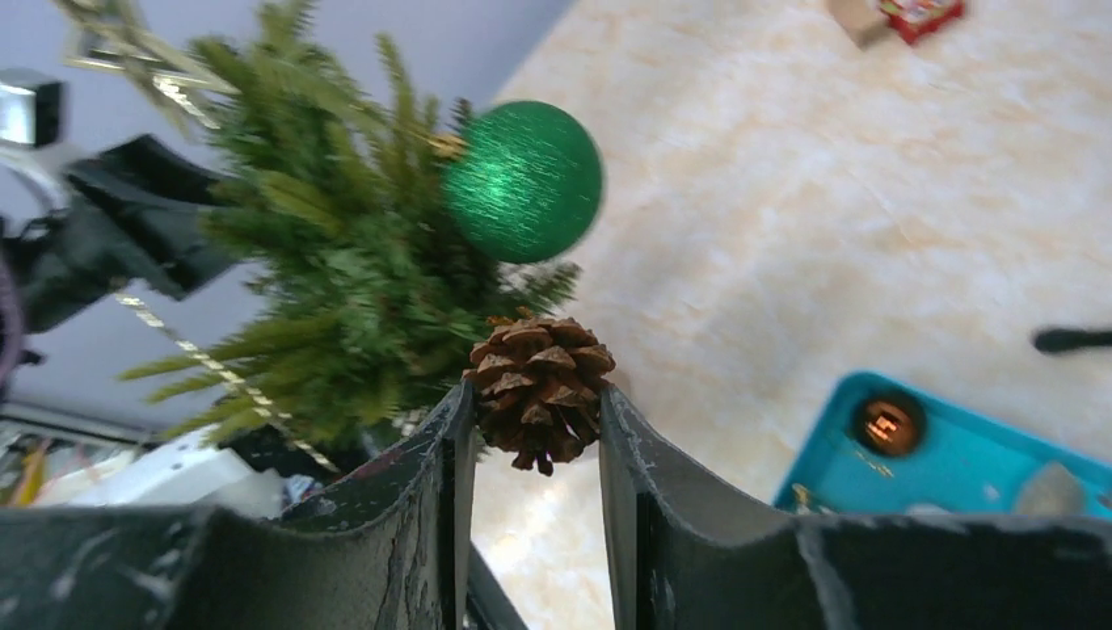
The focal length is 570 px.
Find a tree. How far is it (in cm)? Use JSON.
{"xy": [380, 288], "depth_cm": 26.3}
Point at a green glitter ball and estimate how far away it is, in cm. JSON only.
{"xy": [522, 184], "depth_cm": 24.5}
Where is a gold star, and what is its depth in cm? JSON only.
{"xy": [113, 46], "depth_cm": 22.7}
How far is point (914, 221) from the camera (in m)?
0.46
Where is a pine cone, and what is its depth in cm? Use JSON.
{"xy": [542, 360], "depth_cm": 13.9}
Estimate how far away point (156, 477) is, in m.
0.53
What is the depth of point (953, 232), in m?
0.44
